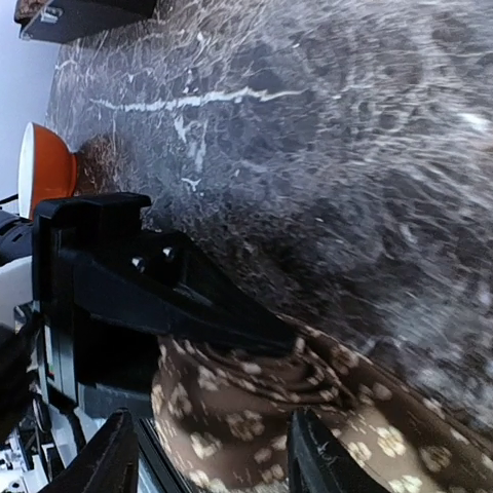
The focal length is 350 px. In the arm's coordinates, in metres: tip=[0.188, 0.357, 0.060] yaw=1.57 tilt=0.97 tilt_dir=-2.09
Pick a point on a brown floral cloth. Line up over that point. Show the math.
Brown floral cloth: pixel (252, 412)
Where the gripper would land: (318, 378)
Gap right in the image ≈ 0.005 m (measured in the arm's xy plane; from this camera angle, the point appears left of the landing spot)
Gap up in the image ≈ 0.003 m
Image right, in the arm's axes = (cos(yaw), sin(yaw)) = (cos(1.57), sin(1.57)) = (0.001, 1.000)
Image up, in the arm's axes = (-sin(yaw), cos(yaw)) = (-1.000, 0.001)
Move = gap right × image right + gap up × image up = 0.005 × (0.001, 1.000) + 0.003 × (-1.000, 0.001) = (-0.003, 0.005) m
New position = tip + move = (0.188, 0.357) + (-0.003, 0.005) = (0.185, 0.362) m
Length of the move = √((-0.003)² + 0.005²) = 0.006 m
Lined up before moving (within 0.02 m)? 0.006 < 0.02, so yes
